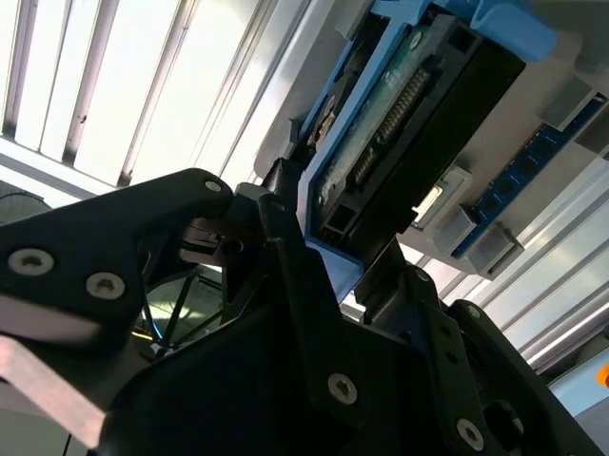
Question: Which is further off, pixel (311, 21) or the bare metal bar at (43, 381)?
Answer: pixel (311, 21)

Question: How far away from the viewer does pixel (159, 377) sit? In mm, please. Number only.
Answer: 59

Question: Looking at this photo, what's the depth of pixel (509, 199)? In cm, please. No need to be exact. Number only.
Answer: 25

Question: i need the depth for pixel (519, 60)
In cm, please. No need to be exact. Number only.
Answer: 9

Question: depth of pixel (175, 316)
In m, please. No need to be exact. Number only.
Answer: 1.37

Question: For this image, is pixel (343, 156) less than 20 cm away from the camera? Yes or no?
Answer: yes

